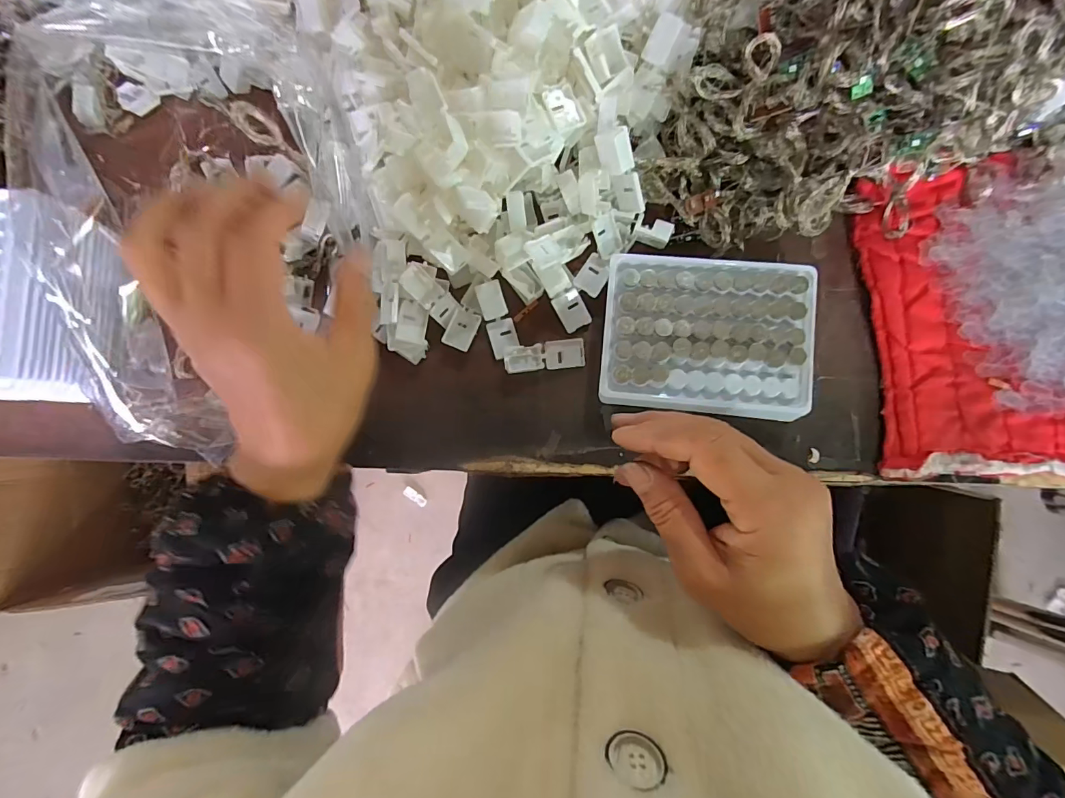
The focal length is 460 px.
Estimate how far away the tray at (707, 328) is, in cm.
30.2
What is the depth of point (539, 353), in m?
0.315
